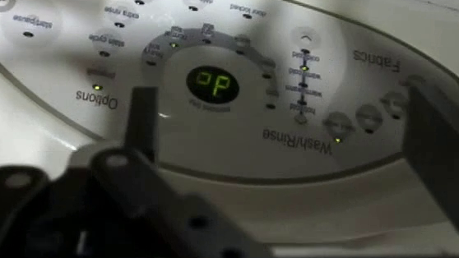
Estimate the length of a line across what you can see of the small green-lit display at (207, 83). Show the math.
Physical size ~ 3.4 cm
Edge pixels: (186, 78), (238, 91)
Size in the image = sqrt((238 - 186)**2 + (91 - 78)**2) = 54 px
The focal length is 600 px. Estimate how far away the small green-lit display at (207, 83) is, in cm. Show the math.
Depth = focal length * physical size / size in the image = 600 * 3.4 / 54 = 37.8 cm
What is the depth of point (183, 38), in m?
0.394
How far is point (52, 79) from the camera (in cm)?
36.6
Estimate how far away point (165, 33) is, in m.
0.393
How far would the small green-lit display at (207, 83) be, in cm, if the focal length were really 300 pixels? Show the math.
Depth = focal length * physical size / size in the image = 300 * 3.4 / 54 = 18.9 cm
